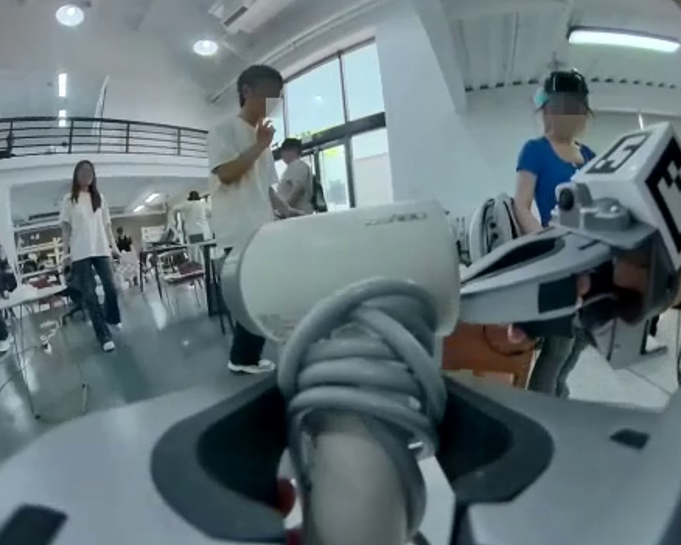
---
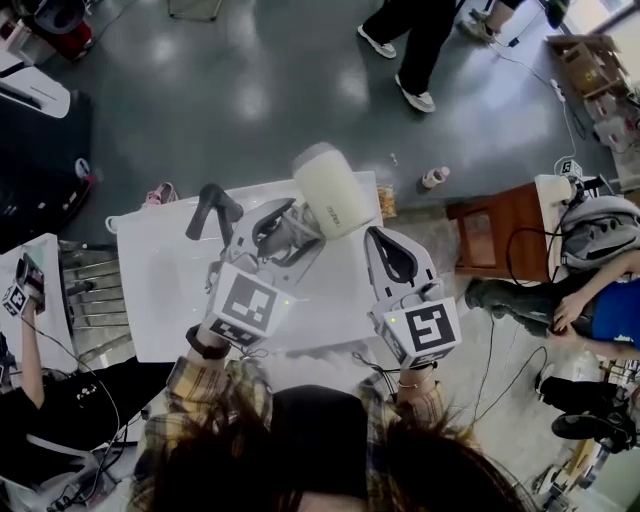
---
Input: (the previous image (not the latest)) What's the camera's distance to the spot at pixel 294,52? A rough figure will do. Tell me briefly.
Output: Roughly 3.7m from the viewpoint.
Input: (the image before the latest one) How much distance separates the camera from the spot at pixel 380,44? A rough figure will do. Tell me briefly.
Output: I'd say 2.9m.
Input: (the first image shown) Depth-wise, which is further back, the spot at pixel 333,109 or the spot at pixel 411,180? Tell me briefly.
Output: The spot at pixel 333,109 is further.
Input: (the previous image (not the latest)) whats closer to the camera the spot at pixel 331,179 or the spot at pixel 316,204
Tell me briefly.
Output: It looks like the spot at pixel 316,204 is nearer.
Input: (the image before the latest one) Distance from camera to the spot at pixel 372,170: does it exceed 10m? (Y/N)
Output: N
